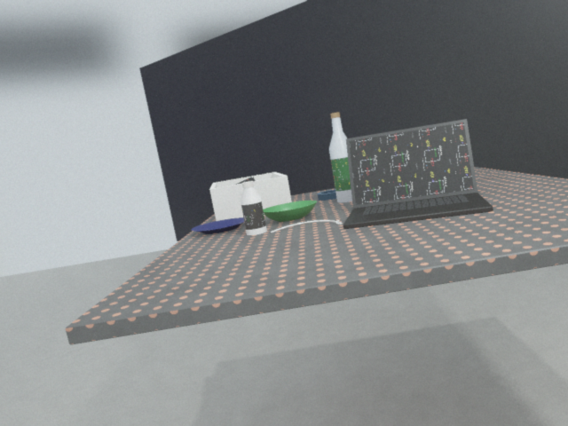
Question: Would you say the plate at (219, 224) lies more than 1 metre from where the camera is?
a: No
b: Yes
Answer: b

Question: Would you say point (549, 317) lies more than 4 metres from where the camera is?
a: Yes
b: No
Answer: b

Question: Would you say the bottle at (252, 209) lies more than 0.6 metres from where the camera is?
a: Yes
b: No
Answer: a

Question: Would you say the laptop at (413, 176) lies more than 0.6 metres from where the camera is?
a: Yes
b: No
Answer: a

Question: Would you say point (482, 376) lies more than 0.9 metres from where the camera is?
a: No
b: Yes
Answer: b

